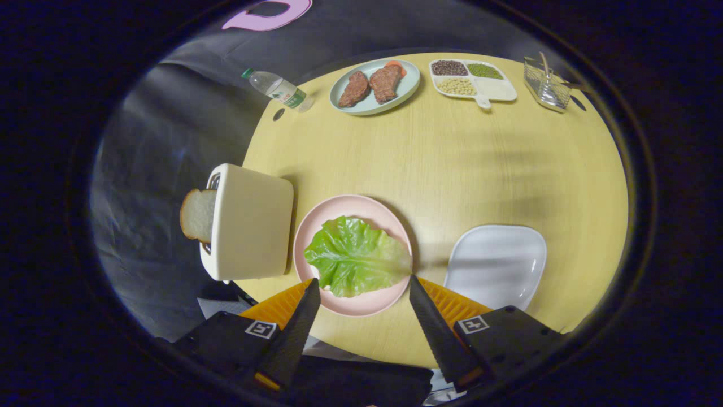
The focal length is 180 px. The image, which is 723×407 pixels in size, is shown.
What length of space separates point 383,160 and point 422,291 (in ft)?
0.784

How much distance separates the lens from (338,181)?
1.073ft

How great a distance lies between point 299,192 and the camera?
0.370m

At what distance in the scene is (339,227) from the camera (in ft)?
0.923

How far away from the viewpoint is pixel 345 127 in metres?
0.343

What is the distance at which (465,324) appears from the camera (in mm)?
64

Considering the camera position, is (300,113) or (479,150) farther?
(300,113)

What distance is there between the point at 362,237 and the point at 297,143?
32.0 centimetres

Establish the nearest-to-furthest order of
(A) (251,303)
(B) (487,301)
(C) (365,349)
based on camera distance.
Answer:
1. (B) (487,301)
2. (C) (365,349)
3. (A) (251,303)

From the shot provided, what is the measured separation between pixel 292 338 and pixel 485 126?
357 mm

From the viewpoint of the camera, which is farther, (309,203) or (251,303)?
(251,303)

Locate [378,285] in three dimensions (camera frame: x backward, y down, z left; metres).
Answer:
(-0.239, 0.118, -0.016)

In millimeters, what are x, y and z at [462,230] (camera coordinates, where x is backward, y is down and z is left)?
(-221, 29, -127)

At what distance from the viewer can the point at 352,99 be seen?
0.320 meters

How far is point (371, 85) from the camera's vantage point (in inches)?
11.93

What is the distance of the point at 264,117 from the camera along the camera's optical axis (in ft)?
1.830

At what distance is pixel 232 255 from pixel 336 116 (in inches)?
15.02
